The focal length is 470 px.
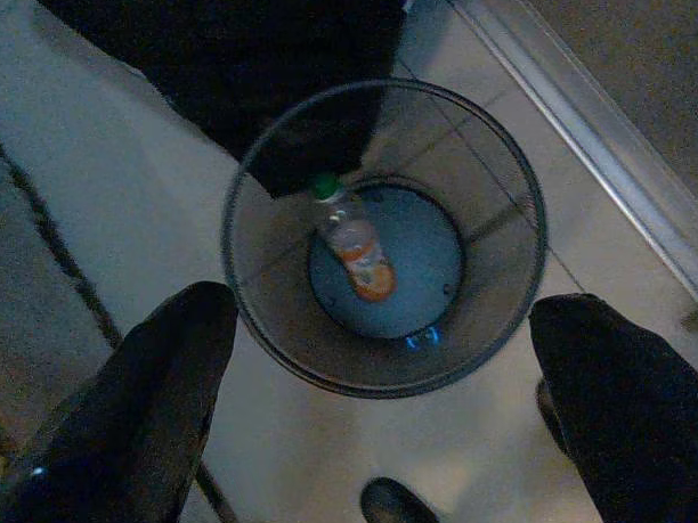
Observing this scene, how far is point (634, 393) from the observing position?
0.07 metres

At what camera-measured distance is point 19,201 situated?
1.990 ft

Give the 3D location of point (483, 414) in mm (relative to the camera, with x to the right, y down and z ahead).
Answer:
(169, 193, 586)

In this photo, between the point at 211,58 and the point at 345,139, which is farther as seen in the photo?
the point at 345,139

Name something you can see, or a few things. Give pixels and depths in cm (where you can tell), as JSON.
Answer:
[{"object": "plastic bottle", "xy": [354, 242], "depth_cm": 52.7}, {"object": "black mesh wastebasket", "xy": [526, 186]}]

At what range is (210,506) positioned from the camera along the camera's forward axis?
582 mm

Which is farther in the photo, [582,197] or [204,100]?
[582,197]

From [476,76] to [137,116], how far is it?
19.37 inches

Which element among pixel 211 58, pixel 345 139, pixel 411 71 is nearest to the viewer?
pixel 211 58

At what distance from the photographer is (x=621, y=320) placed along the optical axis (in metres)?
0.08

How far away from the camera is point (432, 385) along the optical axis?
1.187 feet

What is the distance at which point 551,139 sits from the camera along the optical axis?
615 mm

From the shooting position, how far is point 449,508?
0.58 m

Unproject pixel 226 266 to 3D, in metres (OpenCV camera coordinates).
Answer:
(-0.098, 0.004, 0.372)

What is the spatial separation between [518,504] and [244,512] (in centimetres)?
34.9

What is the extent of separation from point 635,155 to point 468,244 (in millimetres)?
226

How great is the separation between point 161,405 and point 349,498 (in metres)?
0.60

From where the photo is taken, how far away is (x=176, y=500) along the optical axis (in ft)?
0.23
